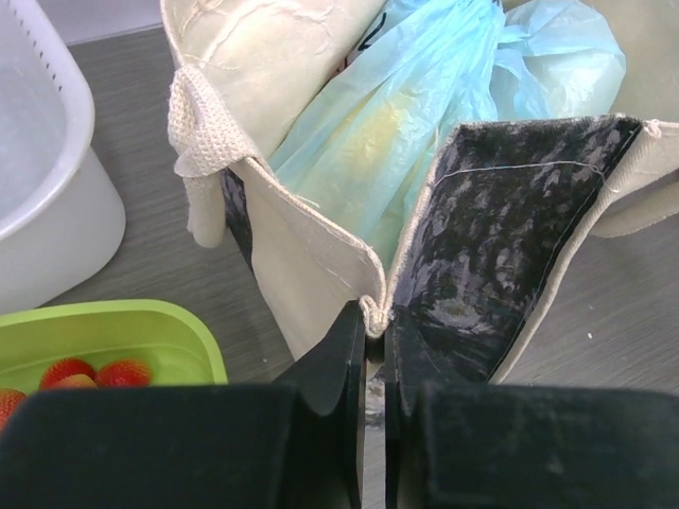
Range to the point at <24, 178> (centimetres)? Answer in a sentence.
The camera sees the point at <24, 178> at a depth of 47.1 cm.
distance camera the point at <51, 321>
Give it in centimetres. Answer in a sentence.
The depth of the point at <51, 321> is 34.3 cm.
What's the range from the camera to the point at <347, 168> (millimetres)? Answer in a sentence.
The point at <347, 168> appears at a camera distance of 245 mm.
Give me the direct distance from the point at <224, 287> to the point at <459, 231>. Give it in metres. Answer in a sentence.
From the point at <224, 287> to the point at <459, 231> it is 0.283 m.
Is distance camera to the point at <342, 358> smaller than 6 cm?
No.
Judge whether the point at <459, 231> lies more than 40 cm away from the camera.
No.
